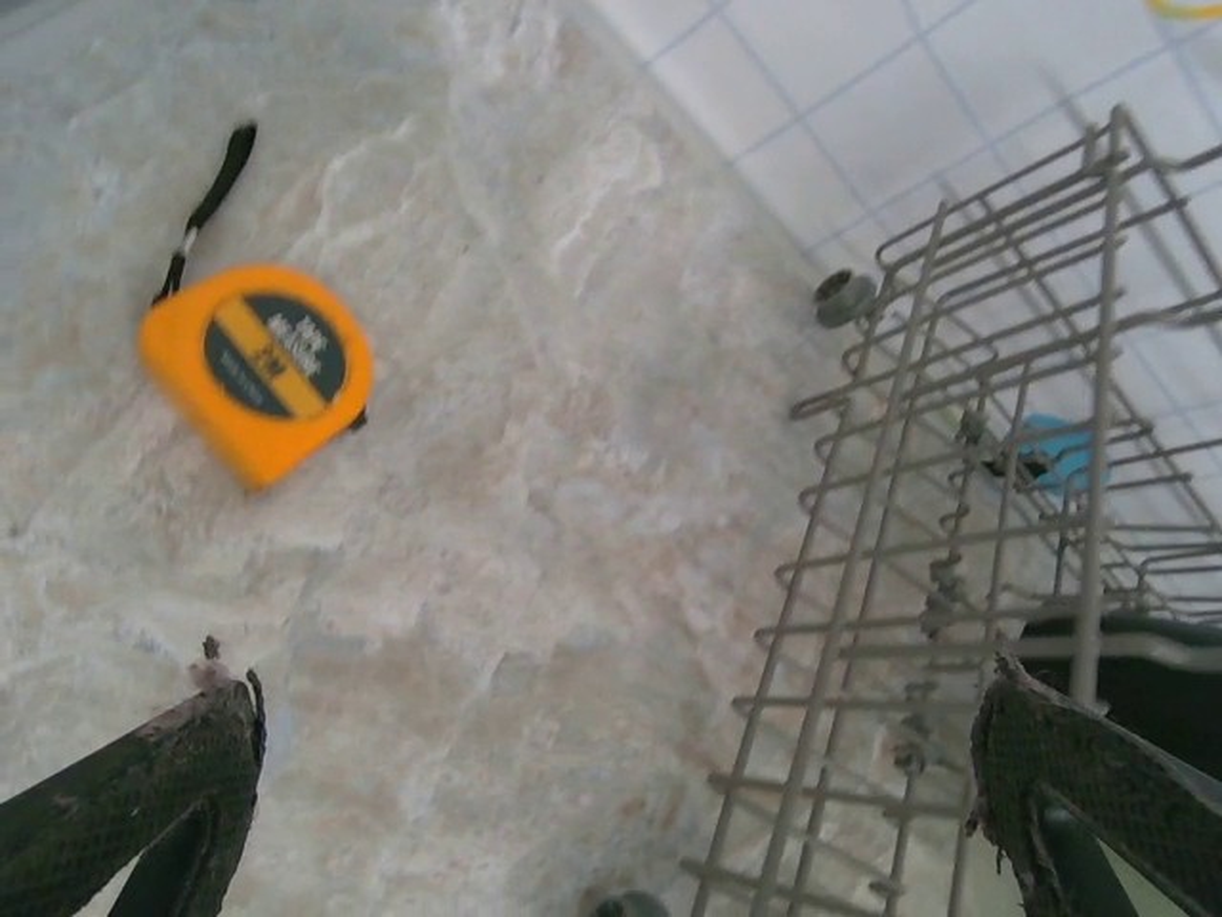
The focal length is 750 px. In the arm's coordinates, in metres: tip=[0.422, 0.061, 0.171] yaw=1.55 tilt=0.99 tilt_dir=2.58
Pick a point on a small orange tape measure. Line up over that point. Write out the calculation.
Small orange tape measure: at (258, 375)
Going straight down, the gripper lands at: (278, 718)
Offset right in the image ≈ -0.023 m
Offset up in the image ≈ 0.097 m
Image right, in the arm's axes = (cos(yaw), sin(yaw)) = (cos(1.55), sin(1.55)) = (0.021, 1.000)
Image up, in the arm's axes = (-sin(yaw), cos(yaw)) = (-1.000, 0.021)
Move = offset right × image right + offset up × image up = -0.023 × (0.021, 1.000) + 0.097 × (-1.000, 0.021) = (-0.097, -0.021) m
Goal = tip + move = (0.422, 0.061) + (-0.097, -0.021) = (0.325, 0.040) m
Length of the move = √((-0.097)² + (-0.021)²) = 0.099 m
Lined up before the move (within 0.02 m)? 0.099 ≥ 0.02, so no
